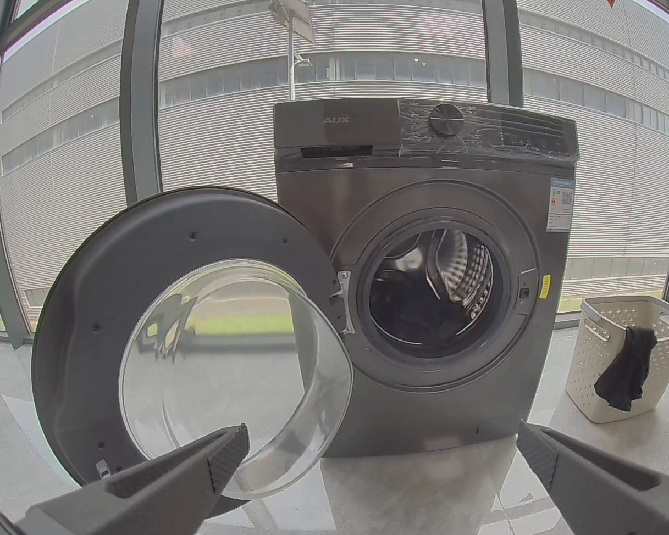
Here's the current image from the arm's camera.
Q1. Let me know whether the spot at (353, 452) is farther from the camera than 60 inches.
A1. no

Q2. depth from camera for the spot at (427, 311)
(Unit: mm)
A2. ~665 millimetres

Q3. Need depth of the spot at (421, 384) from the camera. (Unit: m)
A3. ~0.594 metres

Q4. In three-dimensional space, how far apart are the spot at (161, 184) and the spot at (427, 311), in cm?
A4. ~120.8 centimetres

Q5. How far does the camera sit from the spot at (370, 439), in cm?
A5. ~64.5 centimetres

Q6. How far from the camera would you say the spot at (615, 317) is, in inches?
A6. ~27.7 inches

